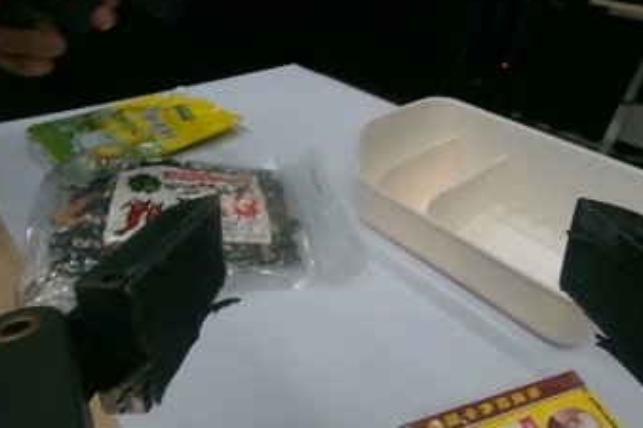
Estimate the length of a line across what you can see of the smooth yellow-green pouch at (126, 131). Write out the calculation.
True size ~ 20.3 cm
Edge pixels: (40, 150), (224, 110)
Size in the image = sqrt((224 - 40)**2 + (150 - 110)**2) = 188 px
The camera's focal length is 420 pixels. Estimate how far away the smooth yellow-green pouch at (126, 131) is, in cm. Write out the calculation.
Depth = focal length * true size / size in the image = 420 * 20.3 / 188 = 45.4 cm
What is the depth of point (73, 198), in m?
0.314
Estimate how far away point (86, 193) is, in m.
0.321
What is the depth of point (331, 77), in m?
1.753
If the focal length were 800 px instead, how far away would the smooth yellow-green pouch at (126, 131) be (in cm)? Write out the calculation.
Depth = focal length * true size / size in the image = 800 * 20.3 / 188 = 86.4 cm
